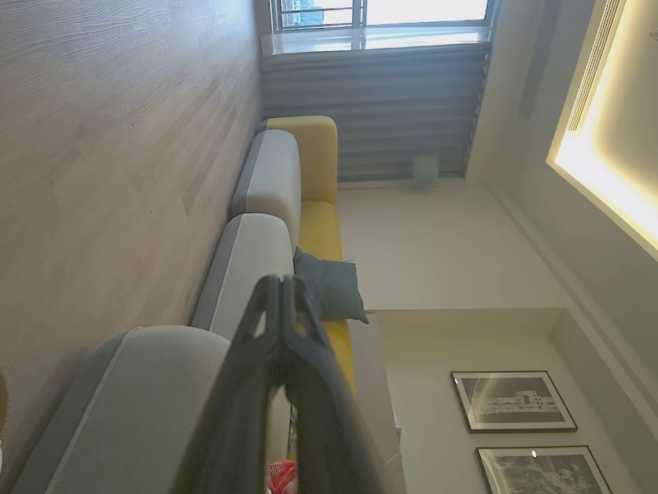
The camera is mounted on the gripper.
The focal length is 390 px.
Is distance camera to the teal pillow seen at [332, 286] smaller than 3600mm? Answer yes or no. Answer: yes
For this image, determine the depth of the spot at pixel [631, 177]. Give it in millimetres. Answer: 2812mm
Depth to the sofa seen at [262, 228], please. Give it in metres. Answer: 1.77m
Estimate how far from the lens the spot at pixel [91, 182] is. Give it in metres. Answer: 0.78m
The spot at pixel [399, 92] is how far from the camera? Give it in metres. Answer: 3.60m
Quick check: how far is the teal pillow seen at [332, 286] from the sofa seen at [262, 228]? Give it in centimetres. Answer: 57cm
